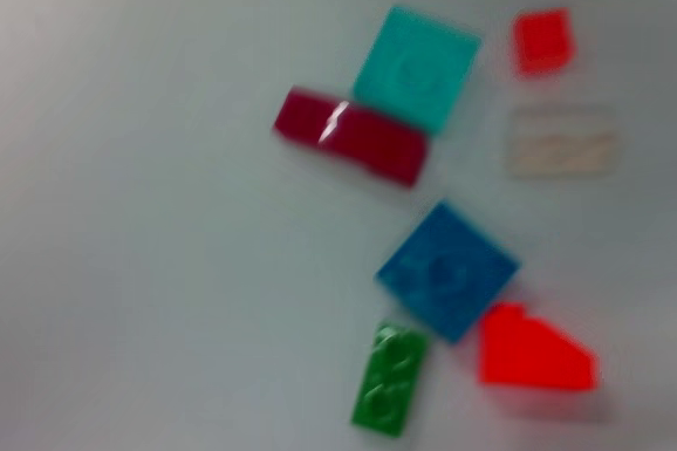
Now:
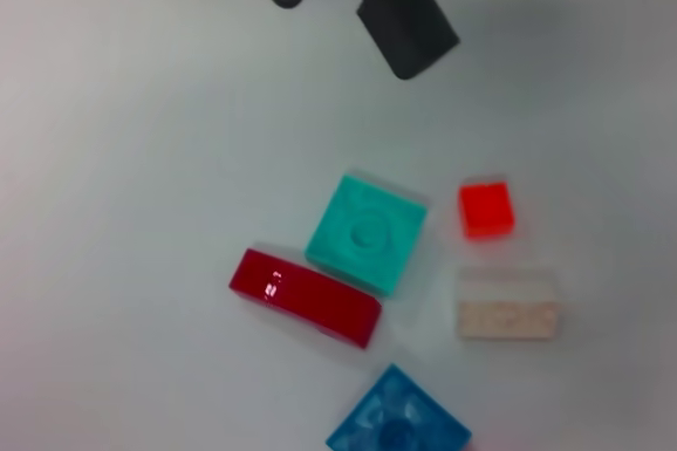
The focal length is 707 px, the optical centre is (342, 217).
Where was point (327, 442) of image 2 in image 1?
[375, 276]
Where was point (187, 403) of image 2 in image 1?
[237, 241]
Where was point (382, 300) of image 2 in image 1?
[431, 137]
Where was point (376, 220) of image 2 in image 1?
[425, 55]
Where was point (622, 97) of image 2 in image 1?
out of view
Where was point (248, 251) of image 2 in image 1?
[293, 89]
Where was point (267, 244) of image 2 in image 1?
[310, 83]
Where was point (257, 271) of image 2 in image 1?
[303, 109]
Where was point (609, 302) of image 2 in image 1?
[670, 136]
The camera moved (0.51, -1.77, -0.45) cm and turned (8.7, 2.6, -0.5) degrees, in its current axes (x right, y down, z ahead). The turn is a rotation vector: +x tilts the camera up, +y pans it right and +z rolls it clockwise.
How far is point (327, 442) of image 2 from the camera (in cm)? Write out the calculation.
In image 1: (375, 276)
Lens distortion: small
Corrected for the turn = (375, 276) rotated by (-8.7, -2.6, 0.5) degrees = (342, 386)
Shift in y = 386 - 442 = -56 px
Pixels from centre = 386 - 217 = 169 px
Depth = (focal length · move down - pixels from centre · move ahead) / shift = (707 · (-1.77) - 169 · (-0.45)) / (-56) = (-1251.39 - (-76.05)) / (-56) = -1175.34 / (-56) = 21.0 cm
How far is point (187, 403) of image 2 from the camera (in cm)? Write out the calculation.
In image 1: (237, 241)
Lens distortion: small
Corrected for the turn = (237, 241) rotated by (-8.7, -2.6, 0.5) degrees = (201, 349)
Shift in y = 349 - 403 = -54 px
Pixels from centre = 349 - 217 = 132 px
Depth = (focal length · move down - pixels from centre · move ahead) / shift = (707 · (-1.77) - 132 · (-0.45)) / (-54) = (-1251.39 - (-59.4)) / (-54) = -1191.99 / (-54) = 22.1 cm
